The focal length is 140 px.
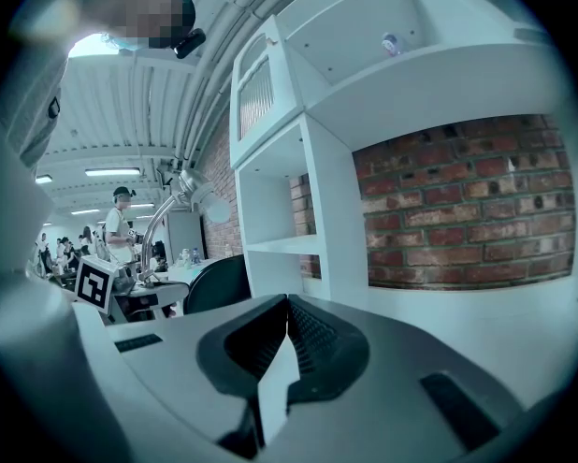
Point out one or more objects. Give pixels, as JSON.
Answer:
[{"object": "lamp", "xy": [176, 201]}]

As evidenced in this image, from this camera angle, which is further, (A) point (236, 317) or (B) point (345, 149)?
(B) point (345, 149)

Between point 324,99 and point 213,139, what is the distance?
6.289 feet

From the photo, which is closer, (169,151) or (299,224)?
(299,224)

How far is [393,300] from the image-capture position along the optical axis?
0.333m

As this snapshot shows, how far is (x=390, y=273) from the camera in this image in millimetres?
395

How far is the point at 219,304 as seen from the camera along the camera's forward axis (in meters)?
0.386

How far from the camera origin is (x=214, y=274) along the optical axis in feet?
1.249

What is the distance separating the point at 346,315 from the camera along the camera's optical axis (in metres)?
0.075

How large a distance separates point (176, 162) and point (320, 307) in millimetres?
3060

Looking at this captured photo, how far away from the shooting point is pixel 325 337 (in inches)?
2.58

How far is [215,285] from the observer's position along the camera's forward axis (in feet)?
1.250

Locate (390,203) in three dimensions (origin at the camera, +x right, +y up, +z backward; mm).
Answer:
(313, 85, -376)

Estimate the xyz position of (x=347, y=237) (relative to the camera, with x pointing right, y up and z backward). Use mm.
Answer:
(121, -12, -281)

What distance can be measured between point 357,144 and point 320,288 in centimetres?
50.0

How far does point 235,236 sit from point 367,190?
108.1 centimetres

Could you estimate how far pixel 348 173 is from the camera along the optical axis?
0.317 metres

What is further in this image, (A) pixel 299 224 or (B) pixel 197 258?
(B) pixel 197 258
